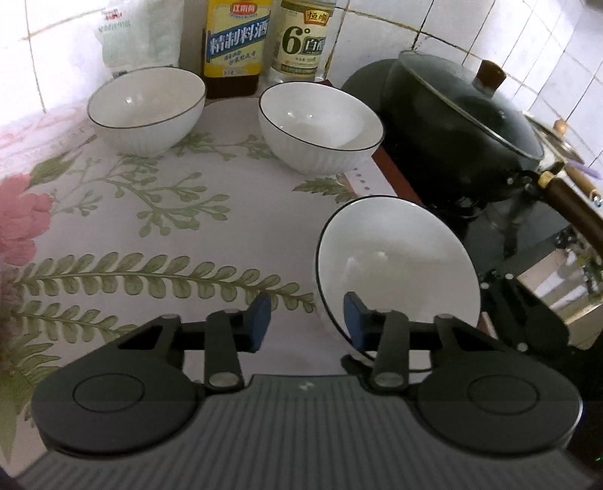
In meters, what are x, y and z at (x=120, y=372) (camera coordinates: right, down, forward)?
(-0.047, 0.034, 0.054)

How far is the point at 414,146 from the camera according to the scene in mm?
295

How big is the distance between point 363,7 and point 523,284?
41.1 cm

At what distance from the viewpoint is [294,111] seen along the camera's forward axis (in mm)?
275

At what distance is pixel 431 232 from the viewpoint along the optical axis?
0.618ft

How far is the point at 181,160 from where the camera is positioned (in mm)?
249

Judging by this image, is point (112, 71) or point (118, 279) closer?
point (118, 279)

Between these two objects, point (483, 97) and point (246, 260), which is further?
point (483, 97)

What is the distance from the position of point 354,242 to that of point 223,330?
12.2 cm

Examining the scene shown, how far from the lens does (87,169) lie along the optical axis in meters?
0.217

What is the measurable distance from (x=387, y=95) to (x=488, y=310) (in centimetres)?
26.8

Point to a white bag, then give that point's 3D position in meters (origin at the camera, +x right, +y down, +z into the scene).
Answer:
(139, 34), at (-0.196, -0.238, 0.226)

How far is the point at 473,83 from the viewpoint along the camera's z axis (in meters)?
0.277

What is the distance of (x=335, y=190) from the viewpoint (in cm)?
27.0

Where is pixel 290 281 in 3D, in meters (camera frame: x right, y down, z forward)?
(-0.011, 0.032, 0.205)

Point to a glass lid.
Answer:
[472, 99]

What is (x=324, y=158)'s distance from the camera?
0.226 metres

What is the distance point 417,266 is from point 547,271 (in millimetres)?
503

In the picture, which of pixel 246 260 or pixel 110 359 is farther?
pixel 246 260
